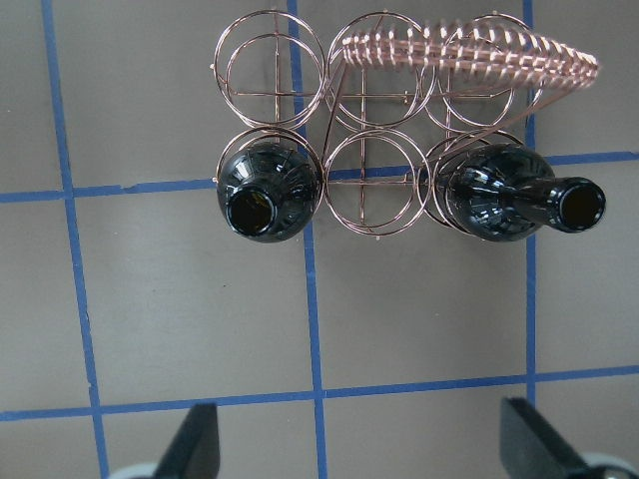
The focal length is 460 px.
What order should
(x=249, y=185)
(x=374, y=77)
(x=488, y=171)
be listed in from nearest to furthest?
1. (x=249, y=185)
2. (x=488, y=171)
3. (x=374, y=77)

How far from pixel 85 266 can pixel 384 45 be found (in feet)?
1.437

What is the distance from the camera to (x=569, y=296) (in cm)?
50.3

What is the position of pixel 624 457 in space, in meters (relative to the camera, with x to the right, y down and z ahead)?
(0.346, 0.256, 0.529)

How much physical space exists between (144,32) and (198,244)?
0.219 metres

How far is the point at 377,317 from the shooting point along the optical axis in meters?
0.501

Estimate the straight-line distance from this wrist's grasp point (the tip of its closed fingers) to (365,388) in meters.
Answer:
0.369

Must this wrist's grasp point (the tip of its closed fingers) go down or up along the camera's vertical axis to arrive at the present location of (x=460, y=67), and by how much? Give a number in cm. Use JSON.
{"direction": "up", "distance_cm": 11.7}

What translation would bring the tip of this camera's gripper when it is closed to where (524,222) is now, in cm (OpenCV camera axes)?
(12.0, -6.9, 14.4)

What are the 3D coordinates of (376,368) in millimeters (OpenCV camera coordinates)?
(56, 146, 508)

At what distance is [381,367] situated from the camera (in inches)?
20.00

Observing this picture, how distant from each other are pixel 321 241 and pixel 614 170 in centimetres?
31.9

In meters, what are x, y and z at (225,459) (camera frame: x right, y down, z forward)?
(-0.113, 0.251, 0.517)

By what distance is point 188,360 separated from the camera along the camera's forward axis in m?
0.502

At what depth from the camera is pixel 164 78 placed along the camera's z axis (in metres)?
0.464

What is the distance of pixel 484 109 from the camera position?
474mm

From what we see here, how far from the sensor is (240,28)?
46.0 centimetres

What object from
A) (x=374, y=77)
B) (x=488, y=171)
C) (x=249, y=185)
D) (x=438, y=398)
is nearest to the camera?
(x=249, y=185)

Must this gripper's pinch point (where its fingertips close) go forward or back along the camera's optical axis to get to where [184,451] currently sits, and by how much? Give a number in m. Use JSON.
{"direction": "back", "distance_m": 0.045}

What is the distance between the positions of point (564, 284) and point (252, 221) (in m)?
0.406

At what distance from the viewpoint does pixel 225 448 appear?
20.30 inches

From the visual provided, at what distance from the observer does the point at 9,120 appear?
1.525ft

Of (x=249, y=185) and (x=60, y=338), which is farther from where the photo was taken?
(x=60, y=338)

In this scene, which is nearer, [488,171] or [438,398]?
[488,171]

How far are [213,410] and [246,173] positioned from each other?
19.4cm

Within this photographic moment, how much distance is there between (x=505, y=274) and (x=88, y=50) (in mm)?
489

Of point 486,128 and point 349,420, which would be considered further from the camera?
point 349,420
